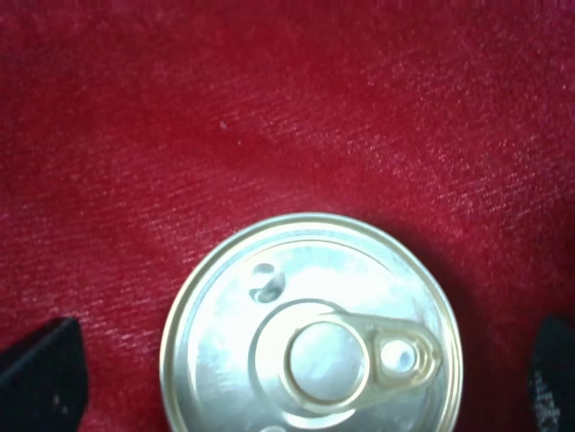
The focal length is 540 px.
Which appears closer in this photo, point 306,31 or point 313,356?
point 313,356

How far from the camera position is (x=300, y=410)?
4.80 inches

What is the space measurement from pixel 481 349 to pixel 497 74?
80 millimetres

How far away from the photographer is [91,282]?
158 millimetres

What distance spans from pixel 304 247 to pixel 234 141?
0.05 meters

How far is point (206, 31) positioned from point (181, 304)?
87 mm

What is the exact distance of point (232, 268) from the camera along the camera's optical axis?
4.93 inches

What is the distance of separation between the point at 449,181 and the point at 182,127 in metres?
0.08

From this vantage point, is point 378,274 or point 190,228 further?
point 190,228

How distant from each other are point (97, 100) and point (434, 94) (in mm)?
100

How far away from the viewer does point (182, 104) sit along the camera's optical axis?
16.3cm

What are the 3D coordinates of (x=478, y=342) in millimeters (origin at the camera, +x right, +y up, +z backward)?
(52, -34, -152)

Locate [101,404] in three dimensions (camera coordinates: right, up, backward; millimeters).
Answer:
(-53, -52, -154)

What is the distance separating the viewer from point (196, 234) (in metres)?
0.16

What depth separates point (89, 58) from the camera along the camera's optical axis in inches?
6.55

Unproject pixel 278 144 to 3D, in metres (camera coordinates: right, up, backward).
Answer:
(-0.004, 0.022, -0.161)

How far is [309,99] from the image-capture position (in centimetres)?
16.3

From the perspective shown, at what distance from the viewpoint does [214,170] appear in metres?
0.16

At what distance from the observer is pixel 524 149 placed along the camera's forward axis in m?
0.16

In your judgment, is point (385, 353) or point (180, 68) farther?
point (180, 68)

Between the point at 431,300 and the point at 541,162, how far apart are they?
0.212 feet
